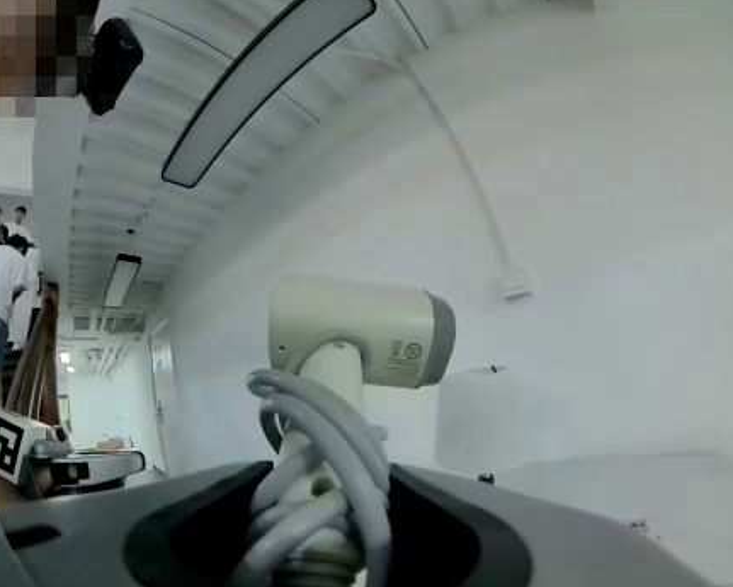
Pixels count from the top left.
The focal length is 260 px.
### Please determine whether the dryer at pixel <351, 336> is closer to the camera than the spot at pixel <194, 339>. (yes/no)
yes

### Please determine whether the spot at pixel <101, 256> is closer to the camera than the spot at pixel <556, 344>. (yes/no)
no

### Please determine whether the spot at pixel <199, 375> is closer to the camera than the spot at pixel <193, 490>. (yes/no)
no

